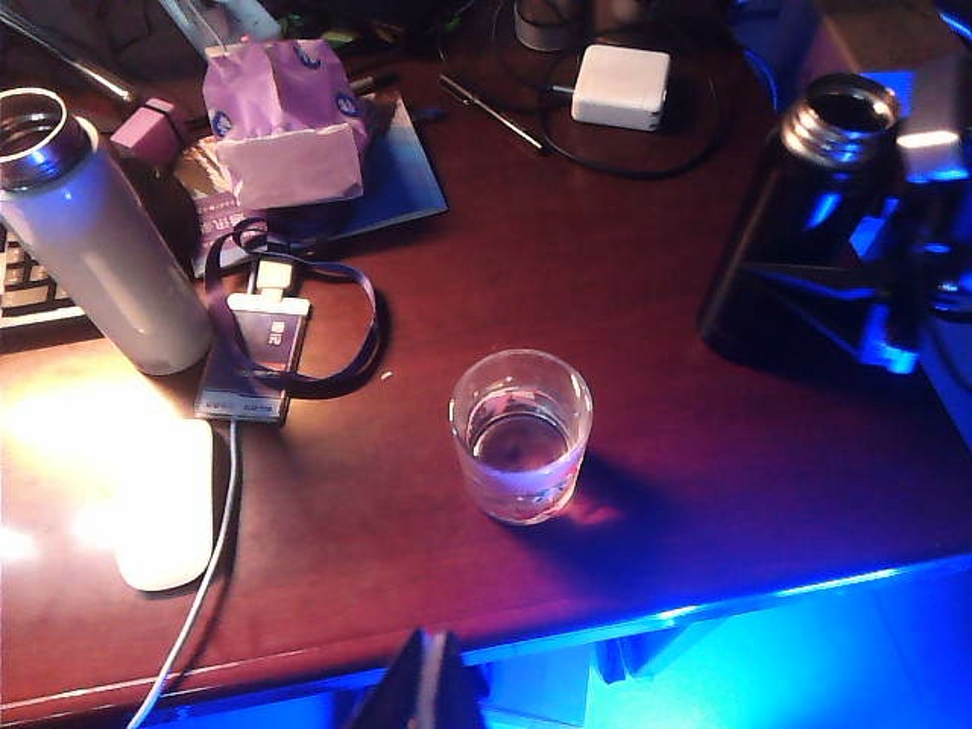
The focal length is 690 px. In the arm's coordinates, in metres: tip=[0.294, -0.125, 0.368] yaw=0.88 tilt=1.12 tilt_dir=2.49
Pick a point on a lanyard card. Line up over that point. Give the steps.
Lanyard card: at (255, 353)
Where the gripper would land: below the picture
Error right in the picture ≈ -0.195 m
Error up in the picture ≈ 0.270 m
Picture right, in the arm's axes = (cos(yaw), sin(yaw)) = (cos(0.88), sin(0.88)) = (0.637, 0.771)
Picture up, in the arm's axes = (-sin(yaw), cos(yaw)) = (-0.771, 0.637)
Move = error right × picture right + error up × picture up = -0.195 × (0.637, 0.771) + 0.270 × (-0.771, 0.637) = (-0.332, 0.022) m
Goal = tip + move = (0.294, -0.125) + (-0.332, 0.022) = (-0.038, -0.103) m
Length of the move = √((-0.332)² + 0.022²) = 0.333 m
Lined up before moving (within 0.02 m)? 0.333 ≥ 0.02, so no
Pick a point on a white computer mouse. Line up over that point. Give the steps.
White computer mouse: at (164, 511)
Where the gripper would land: below the picture
Error right in the picture ≈ -0.229 m
Error up in the picture ≈ 0.150 m
Picture right, in the arm's axes = (cos(yaw), sin(yaw)) = (cos(0.88), sin(0.88)) = (0.637, 0.771)
Picture up, in the arm's axes = (-sin(yaw), cos(yaw)) = (-0.771, 0.637)
Move = error right × picture right + error up × picture up = -0.229 × (0.637, 0.771) + 0.150 × (-0.771, 0.637) = (-0.262, -0.081) m
Goal = tip + move = (0.294, -0.125) + (-0.262, -0.081) = (0.032, -0.206) m
Length of the move = √((-0.262)² + (-0.081)²) = 0.274 m
Lined up before moving (within 0.02 m)? 0.274 ≥ 0.02, so no
